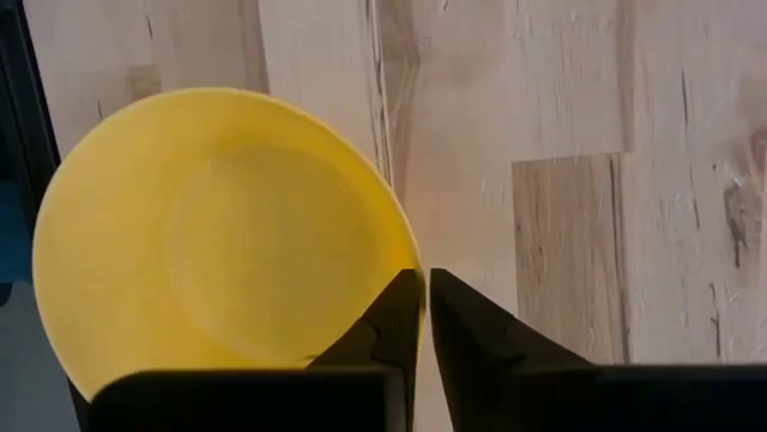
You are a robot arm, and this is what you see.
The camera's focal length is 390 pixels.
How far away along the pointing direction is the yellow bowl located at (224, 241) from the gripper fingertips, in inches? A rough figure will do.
2 in
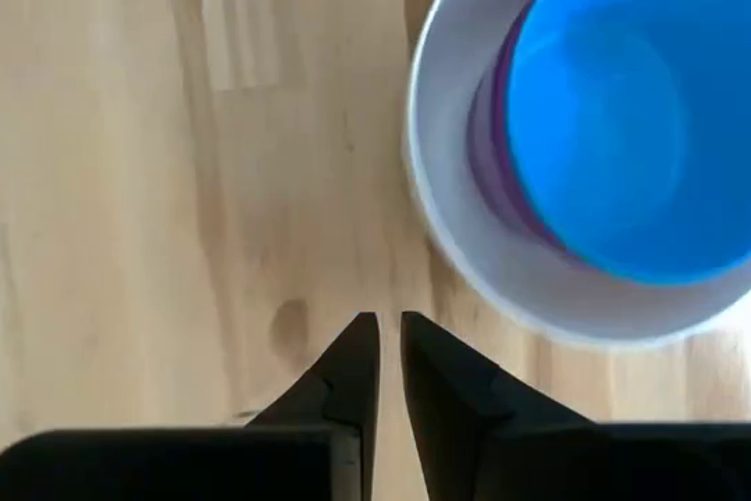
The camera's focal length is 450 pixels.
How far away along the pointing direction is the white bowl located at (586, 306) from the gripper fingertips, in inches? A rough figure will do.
2 in
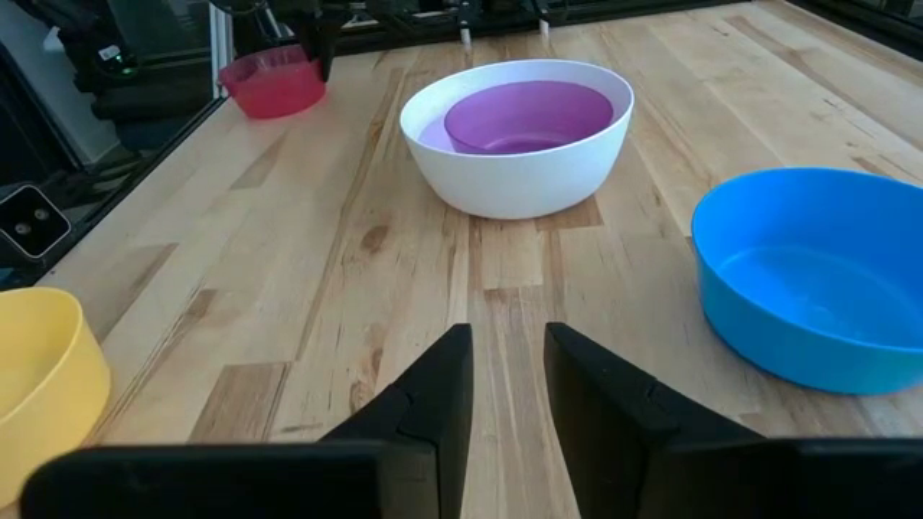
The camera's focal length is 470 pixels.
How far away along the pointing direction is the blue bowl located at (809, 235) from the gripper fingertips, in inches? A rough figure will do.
6 in
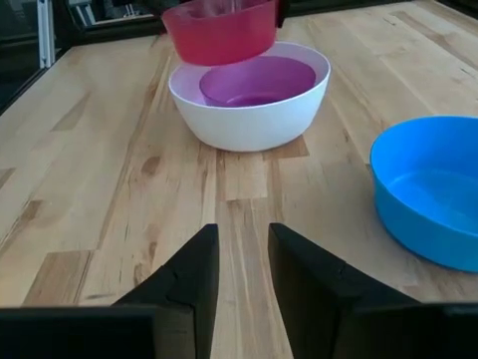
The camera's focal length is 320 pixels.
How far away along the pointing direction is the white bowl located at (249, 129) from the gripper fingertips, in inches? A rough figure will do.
8 in
